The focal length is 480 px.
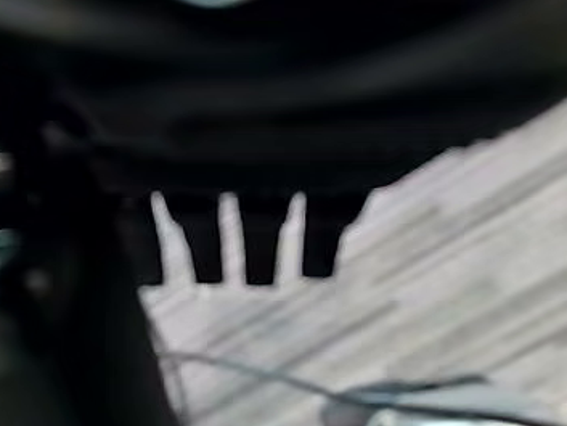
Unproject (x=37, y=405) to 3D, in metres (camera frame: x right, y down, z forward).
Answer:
(-0.032, 0.025, 0.059)

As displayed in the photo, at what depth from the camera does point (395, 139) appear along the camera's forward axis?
2.60 inches

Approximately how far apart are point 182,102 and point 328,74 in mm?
17

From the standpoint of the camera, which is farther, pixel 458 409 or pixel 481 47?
pixel 458 409

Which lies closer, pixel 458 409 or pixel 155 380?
pixel 155 380

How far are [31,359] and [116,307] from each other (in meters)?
0.014

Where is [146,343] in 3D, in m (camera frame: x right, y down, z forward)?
(-0.022, 0.021, 0.076)

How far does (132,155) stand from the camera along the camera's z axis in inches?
2.73

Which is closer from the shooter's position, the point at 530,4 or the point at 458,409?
the point at 530,4

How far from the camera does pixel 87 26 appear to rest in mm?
50

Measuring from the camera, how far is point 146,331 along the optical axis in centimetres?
7.7

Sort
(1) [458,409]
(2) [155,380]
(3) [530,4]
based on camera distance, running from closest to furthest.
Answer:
(3) [530,4], (2) [155,380], (1) [458,409]

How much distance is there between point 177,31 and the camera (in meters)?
0.051

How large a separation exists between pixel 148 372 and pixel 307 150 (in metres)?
0.043

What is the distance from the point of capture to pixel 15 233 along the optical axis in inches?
2.42

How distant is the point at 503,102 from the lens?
0.202 ft

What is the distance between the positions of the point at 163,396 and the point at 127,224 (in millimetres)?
46

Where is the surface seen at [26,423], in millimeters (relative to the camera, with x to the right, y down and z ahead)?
(-34, 27, 58)

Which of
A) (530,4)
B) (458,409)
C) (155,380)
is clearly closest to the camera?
(530,4)

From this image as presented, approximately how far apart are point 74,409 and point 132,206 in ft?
0.181

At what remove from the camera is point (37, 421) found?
0.059 m

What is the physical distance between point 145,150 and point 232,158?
1.2 centimetres

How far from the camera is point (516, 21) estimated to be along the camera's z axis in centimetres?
5.4
